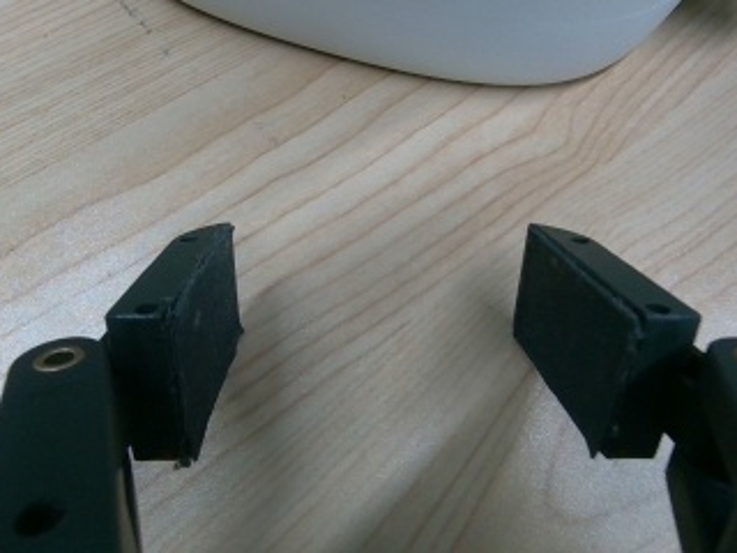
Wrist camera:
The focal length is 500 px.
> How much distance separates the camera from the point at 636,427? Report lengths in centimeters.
7.1 centimeters
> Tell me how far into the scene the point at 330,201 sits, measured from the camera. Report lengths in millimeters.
120 millimeters
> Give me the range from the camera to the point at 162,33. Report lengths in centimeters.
14.2 centimeters
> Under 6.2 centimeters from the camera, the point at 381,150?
No
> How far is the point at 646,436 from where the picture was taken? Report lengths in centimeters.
7.2 centimeters
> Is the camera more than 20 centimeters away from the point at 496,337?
No
